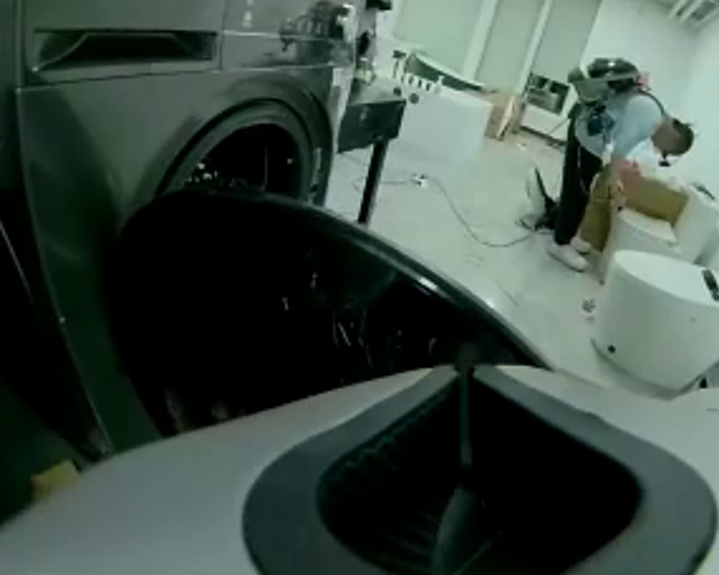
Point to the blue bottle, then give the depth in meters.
Not in frame
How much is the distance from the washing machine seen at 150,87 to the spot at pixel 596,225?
2.56 m
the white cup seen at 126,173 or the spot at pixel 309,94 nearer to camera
Can't see any white cup
